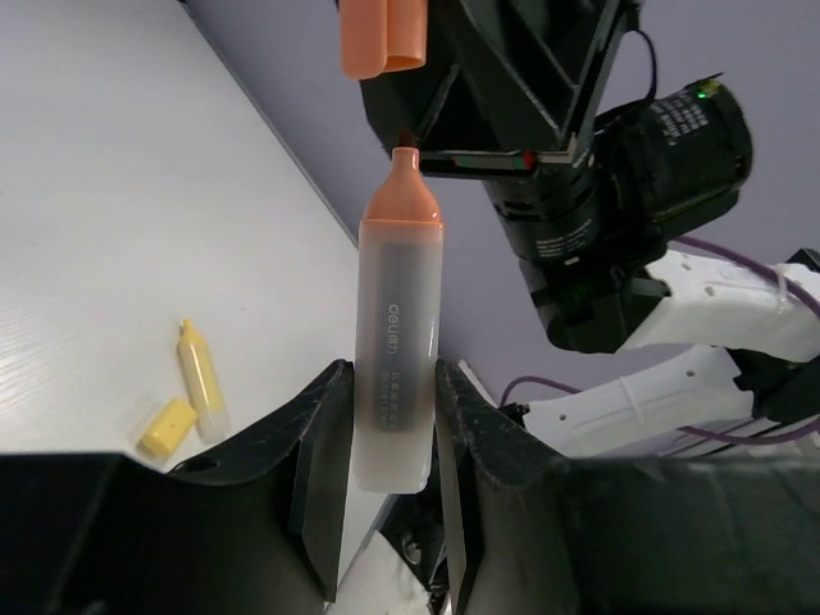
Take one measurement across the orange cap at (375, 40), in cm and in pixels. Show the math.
Actual span ~ 2.2 cm
Endpoints: (341, 40), (426, 40)
Apparent span = 426 - 341 = 85 px
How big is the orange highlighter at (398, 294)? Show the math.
Actual span ~ 10.0 cm
Endpoints: (392, 494), (404, 145)
Apparent span = sqrt((404 - 392)**2 + (494 - 145)**2) = 349 px
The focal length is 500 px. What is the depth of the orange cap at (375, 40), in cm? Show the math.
Depth = focal length * actual span / apparent span = 500 * 2.2 / 85 = 12.9 cm
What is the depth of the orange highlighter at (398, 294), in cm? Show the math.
Depth = focal length * actual span / apparent span = 500 * 10.0 / 349 = 14.3 cm
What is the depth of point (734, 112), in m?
0.23
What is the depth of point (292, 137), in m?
0.79
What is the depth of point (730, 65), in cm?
58.8
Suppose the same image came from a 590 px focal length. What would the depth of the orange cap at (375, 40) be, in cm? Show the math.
Depth = focal length * actual span / apparent span = 590 * 2.2 / 85 = 15.3 cm
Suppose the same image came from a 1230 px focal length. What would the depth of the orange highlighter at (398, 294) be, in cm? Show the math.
Depth = focal length * actual span / apparent span = 1230 * 10.0 / 349 = 35.2 cm
